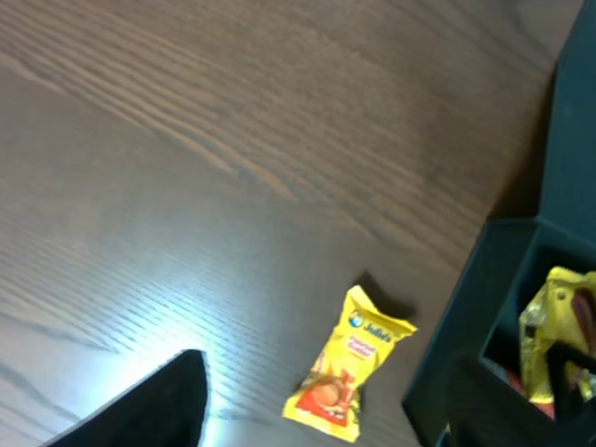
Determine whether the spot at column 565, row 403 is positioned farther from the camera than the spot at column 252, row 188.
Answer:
No.
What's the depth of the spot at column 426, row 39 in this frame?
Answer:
36.6 cm.
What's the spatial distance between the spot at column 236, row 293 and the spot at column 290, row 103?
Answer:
17.1 cm.
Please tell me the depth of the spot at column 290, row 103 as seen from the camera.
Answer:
36.7 cm.
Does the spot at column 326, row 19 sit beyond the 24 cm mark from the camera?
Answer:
Yes.
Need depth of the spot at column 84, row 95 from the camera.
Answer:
36.9 cm.
